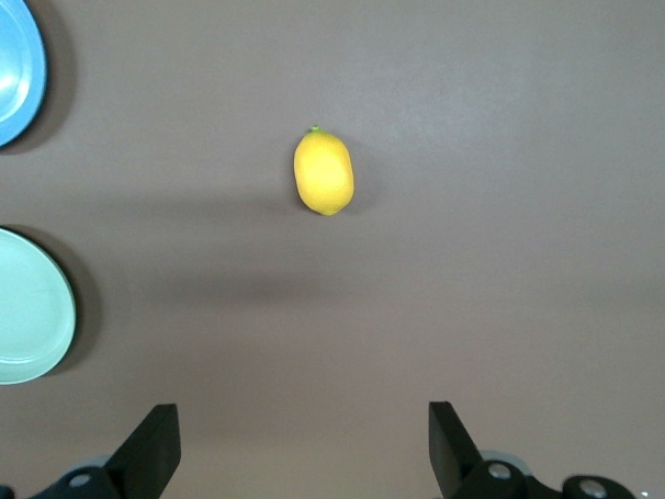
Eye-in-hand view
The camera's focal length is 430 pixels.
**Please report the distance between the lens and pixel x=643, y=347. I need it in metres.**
About 0.515m.

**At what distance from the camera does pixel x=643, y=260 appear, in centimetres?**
Around 49.1cm.

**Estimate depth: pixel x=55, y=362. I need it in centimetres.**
It's roughly 51.2cm from the lens.

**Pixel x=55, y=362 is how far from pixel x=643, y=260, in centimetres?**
71.3cm or so.

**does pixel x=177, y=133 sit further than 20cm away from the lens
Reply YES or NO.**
YES

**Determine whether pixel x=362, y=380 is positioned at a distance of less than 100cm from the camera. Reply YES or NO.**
YES

